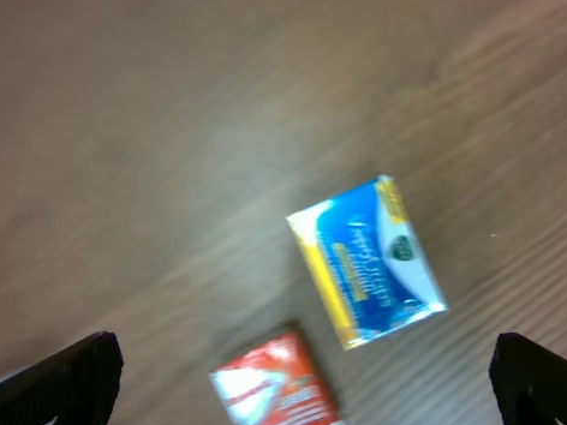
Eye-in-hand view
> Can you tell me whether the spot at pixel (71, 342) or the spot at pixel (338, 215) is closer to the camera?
the spot at pixel (338, 215)
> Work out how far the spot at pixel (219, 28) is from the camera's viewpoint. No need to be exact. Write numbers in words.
thirty-three centimetres
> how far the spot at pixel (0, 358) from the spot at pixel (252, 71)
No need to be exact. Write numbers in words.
thirty-three centimetres
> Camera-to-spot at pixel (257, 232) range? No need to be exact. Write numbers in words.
thirty-three centimetres
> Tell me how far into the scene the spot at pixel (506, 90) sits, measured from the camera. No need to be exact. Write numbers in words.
thirty-one centimetres
